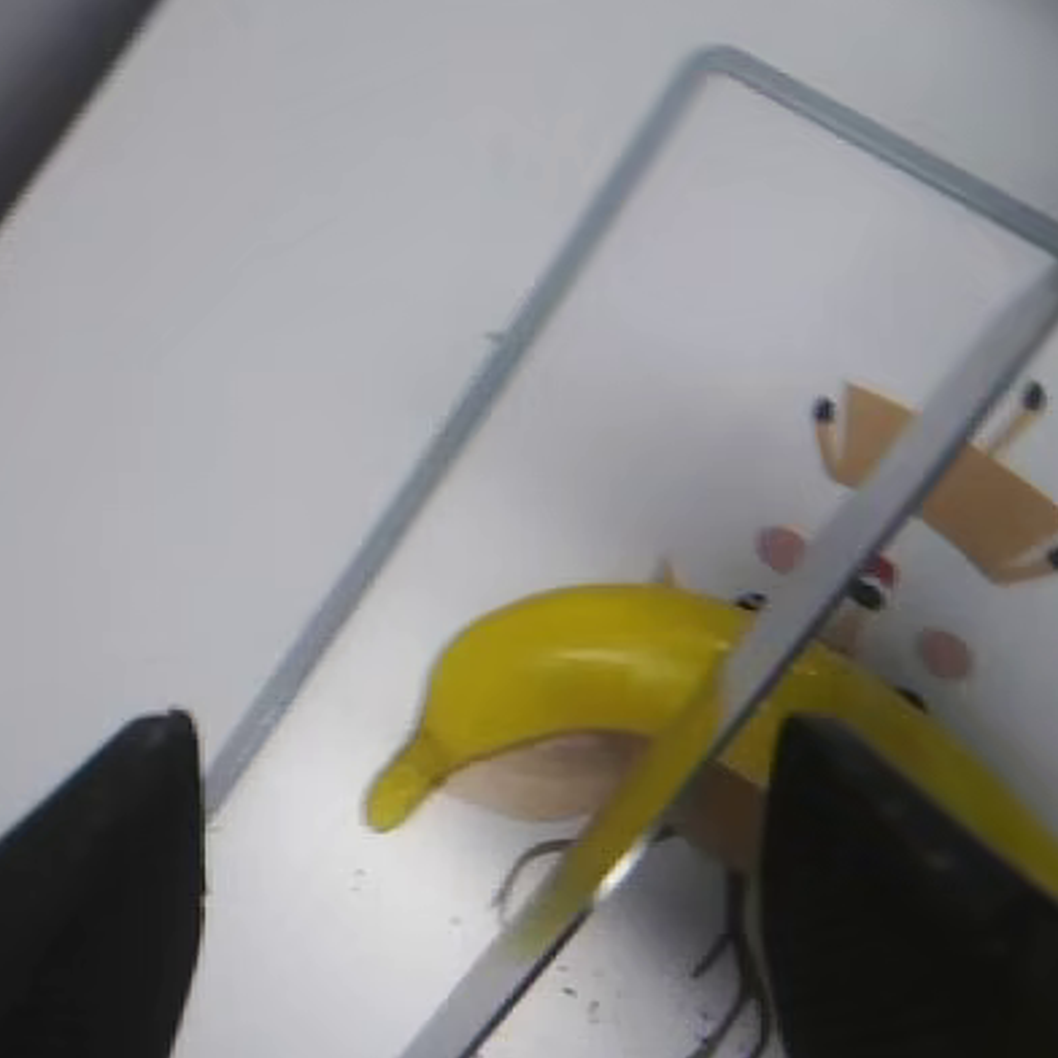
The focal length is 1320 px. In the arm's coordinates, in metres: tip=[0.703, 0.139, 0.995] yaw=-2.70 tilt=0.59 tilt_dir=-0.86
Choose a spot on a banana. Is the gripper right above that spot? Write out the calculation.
Banana: pixel (614, 662)
Spot straight below the gripper: (620, 779)
Offset right in the picture ≈ 0.000 m
Offset up in the picture ≈ 0.026 m
Picture right, in the arm's axes = (cos(yaw), sin(yaw)) = (cos(-2.70), sin(-2.70)) = (-0.904, -0.427)
Picture up, in the arm's axes = (-sin(yaw), cos(yaw)) = (0.427, -0.904)
Move = offset right × picture right + offset up × picture up = 0.000 × (-0.904, -0.427) + 0.026 × (0.427, -0.904) = (0.011, -0.024) m
Target = tip + move = (0.703, 0.139) + (0.011, -0.024) = (0.714, 0.115) m
Distance to move = √(0.011² + (-0.024)²) = 0.026 m
Lined up (within 0.02 m)? 0.026 ≥ 0.02, so no
